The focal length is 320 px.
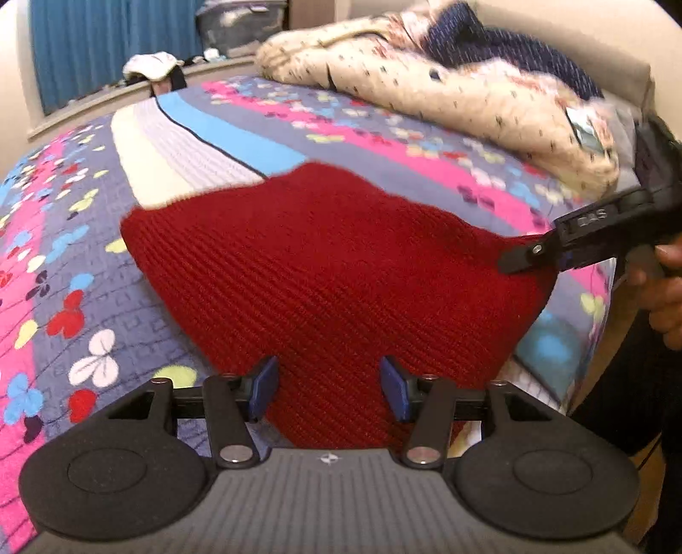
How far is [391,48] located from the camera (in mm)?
1052

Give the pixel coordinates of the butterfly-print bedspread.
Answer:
[56, 273]

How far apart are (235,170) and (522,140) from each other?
0.656m

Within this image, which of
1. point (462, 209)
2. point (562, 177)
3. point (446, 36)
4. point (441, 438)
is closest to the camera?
point (441, 438)

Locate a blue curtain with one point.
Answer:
(115, 47)

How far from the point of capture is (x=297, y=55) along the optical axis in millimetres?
1055

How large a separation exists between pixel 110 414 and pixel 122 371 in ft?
0.708

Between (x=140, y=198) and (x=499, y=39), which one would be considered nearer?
(x=140, y=198)

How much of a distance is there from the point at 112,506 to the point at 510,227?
50.2cm

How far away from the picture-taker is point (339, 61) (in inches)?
35.27

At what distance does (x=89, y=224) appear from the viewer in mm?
398

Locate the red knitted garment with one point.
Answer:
(324,273)

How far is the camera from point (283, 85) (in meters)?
1.156

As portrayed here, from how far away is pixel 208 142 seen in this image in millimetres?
624

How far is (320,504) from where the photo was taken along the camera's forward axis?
0.153ft

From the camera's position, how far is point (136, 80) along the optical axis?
1388mm

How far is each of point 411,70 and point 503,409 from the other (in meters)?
0.999

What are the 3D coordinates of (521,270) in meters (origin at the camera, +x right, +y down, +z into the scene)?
(0.139, -0.011, 0.204)

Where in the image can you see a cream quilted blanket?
(448, 94)

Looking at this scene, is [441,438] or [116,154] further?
[116,154]

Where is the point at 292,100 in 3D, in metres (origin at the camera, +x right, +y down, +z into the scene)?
(-0.134, -0.616, 0.925)
